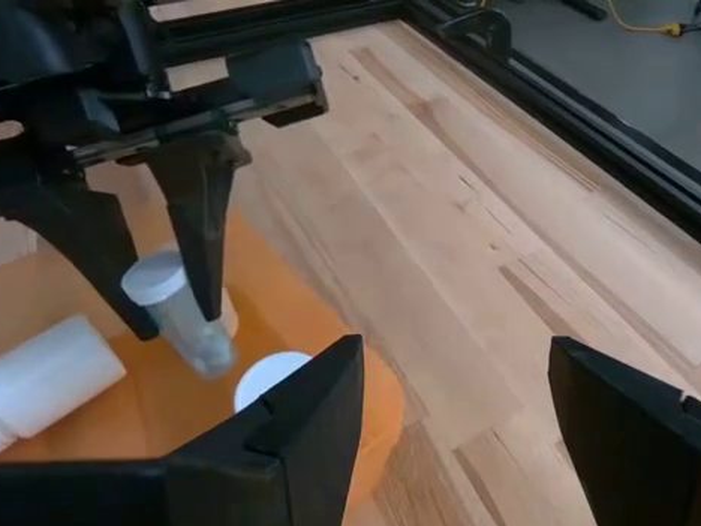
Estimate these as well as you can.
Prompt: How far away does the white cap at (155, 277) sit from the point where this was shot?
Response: 199 millimetres

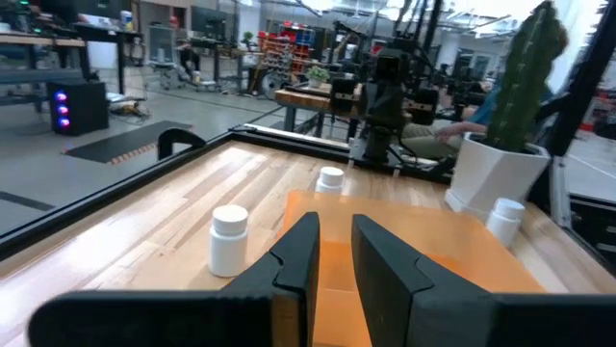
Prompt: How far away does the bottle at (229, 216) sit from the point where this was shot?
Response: 322 millimetres

